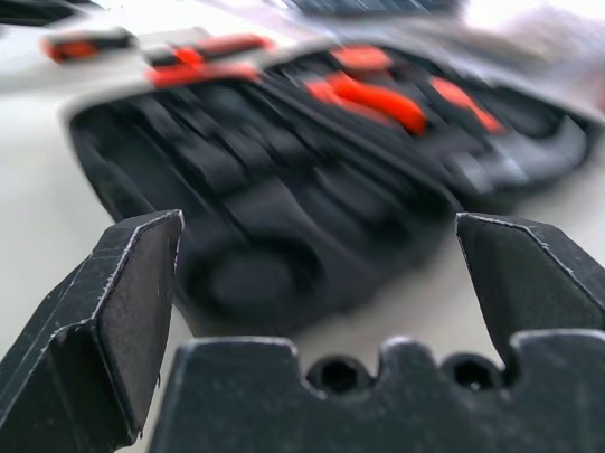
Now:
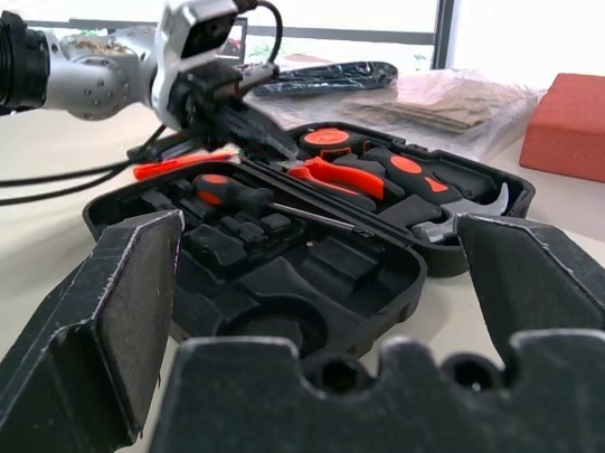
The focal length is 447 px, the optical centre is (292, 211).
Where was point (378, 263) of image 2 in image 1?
[397, 200]
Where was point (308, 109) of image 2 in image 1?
[355, 28]
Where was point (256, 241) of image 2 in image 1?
[258, 166]
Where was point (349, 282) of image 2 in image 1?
[359, 221]
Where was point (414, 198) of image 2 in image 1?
[455, 129]
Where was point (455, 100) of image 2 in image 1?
[529, 26]
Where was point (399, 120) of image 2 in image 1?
[458, 47]
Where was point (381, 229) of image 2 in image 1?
[408, 163]
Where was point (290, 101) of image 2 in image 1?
[339, 20]
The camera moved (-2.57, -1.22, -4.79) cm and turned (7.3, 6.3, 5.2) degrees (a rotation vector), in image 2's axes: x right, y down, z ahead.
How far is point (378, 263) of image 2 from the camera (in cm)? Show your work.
In image 1: (397, 200)
Lens distortion: small
Without the rotation = (397, 200) rotated by (-7.3, -6.3, -5.2) degrees = (348, 250)
Disparity in x = 348 - 378 = -30 px
Pixels from centre = 348 - 292 = 56 px
Depth = (focal length × move right - pixels from centre × move ahead) / disparity = (447 × (-2.57) - 56 × (-4.79)) / (-30) = (-1148.79 - (-268.24)) / (-30) = -880.55 / (-30) = 29.4 cm
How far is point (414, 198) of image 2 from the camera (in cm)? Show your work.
In image 1: (455, 129)
Lens distortion: small
Without the rotation = (455, 129) rotated by (-7.3, -6.3, -5.2) degrees = (394, 177)
Disparity in y = 177 - 198 = -21 px
Pixels from centre = 177 - 211 = -34 px
Depth = (focal length × move down - pixels from centre × move ahead) / disparity = (447 × (-1.22) - (-34) × (-4.79)) / (-21) = (-545.34 - 162.86) / (-21) = -708.2 / (-21) = 33.7 cm
